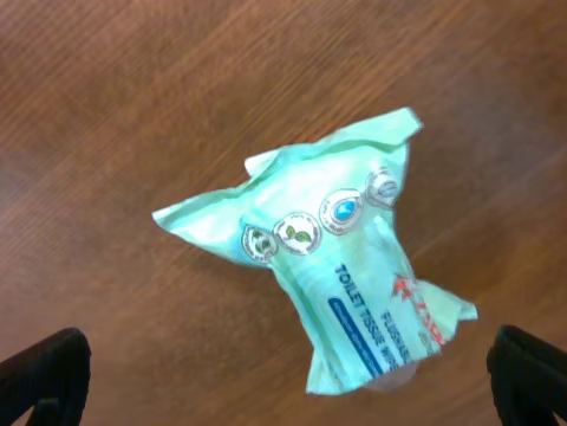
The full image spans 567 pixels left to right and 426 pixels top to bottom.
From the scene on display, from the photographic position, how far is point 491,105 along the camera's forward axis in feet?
0.510

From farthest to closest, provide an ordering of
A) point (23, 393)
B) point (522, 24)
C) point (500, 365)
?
point (522, 24) > point (500, 365) > point (23, 393)

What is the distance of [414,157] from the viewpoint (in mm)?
163

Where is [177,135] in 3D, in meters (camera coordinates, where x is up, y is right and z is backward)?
(0.031, -0.042, -0.156)

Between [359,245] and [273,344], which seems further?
[273,344]

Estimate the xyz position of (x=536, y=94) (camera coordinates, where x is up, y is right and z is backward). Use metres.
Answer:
(0.050, 0.106, -0.154)

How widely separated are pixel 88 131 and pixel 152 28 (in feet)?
0.155

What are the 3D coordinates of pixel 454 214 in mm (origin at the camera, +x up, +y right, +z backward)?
(-1, 80, -174)

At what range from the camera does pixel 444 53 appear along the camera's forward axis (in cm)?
14.7

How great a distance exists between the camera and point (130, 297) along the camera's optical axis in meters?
0.184

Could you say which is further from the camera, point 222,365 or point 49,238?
point 222,365

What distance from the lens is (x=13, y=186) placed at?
161 mm

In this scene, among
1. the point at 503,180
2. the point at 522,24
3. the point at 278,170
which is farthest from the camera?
the point at 503,180

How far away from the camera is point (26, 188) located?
0.162 metres

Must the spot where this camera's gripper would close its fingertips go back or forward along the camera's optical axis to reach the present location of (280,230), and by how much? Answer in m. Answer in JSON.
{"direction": "forward", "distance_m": 0.023}

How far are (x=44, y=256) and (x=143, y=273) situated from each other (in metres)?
0.043

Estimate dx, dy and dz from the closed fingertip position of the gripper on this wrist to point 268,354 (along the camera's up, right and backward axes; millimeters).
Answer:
(-40, -11, -107)

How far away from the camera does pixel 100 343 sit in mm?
194

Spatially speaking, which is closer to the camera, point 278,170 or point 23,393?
point 23,393

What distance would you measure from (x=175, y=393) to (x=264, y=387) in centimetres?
4.8

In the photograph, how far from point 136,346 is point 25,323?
0.170 ft

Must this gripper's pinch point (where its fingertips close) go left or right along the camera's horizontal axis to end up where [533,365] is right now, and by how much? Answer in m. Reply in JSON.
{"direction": "right", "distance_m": 0.050}

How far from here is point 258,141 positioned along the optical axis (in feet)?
0.517

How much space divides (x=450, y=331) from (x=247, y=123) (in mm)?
117

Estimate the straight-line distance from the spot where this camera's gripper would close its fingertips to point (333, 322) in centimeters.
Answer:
4.2

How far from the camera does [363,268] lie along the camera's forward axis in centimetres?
12.4

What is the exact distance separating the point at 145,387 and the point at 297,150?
0.528ft
